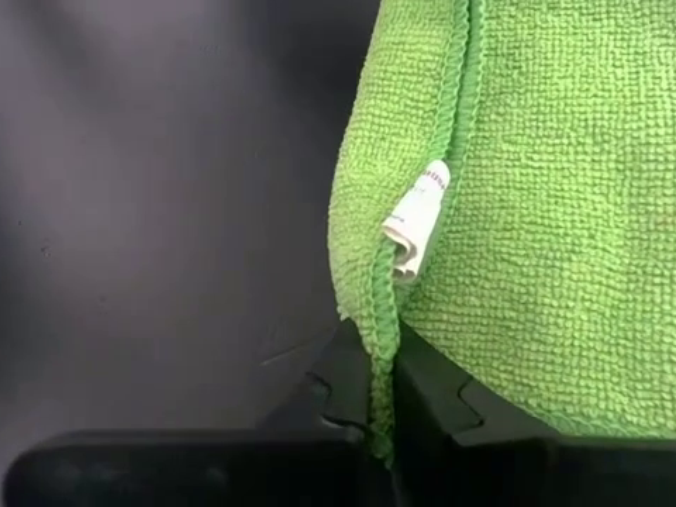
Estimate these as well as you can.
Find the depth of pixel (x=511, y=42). Depth: 0.122m.
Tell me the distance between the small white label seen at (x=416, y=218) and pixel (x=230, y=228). Around 0.063m.
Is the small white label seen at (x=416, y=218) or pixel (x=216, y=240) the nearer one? The small white label seen at (x=416, y=218) is in front.
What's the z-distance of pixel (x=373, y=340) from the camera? Close to 0.088m.
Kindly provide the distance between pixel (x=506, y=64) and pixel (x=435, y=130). Best guess: 0.034m.
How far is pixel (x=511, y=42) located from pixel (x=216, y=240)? approx 0.098m
